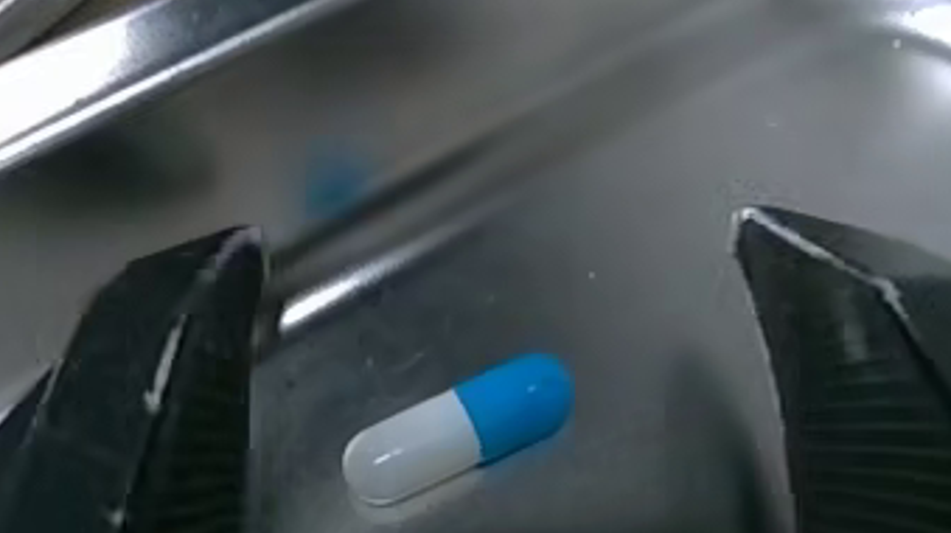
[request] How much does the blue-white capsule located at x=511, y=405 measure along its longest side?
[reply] 25 mm
